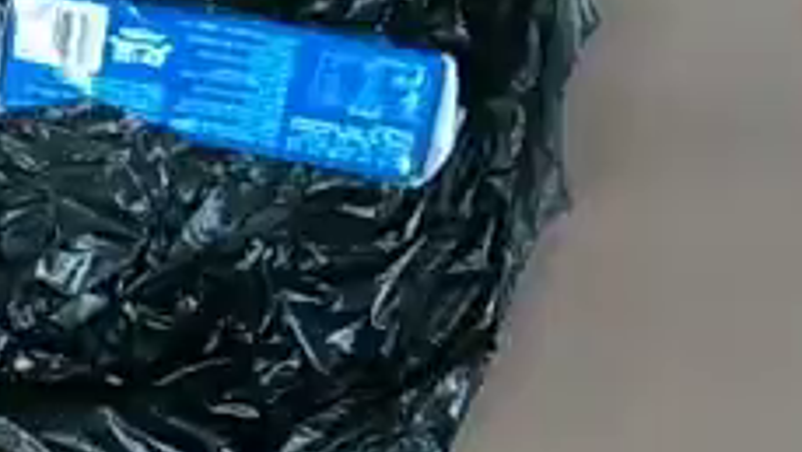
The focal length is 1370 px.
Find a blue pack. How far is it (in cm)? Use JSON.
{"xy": [222, 75], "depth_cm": 53.5}
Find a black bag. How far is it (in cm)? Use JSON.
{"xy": [166, 341], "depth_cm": 62.9}
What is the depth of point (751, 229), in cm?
62.5
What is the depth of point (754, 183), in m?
0.62
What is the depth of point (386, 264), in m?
0.62
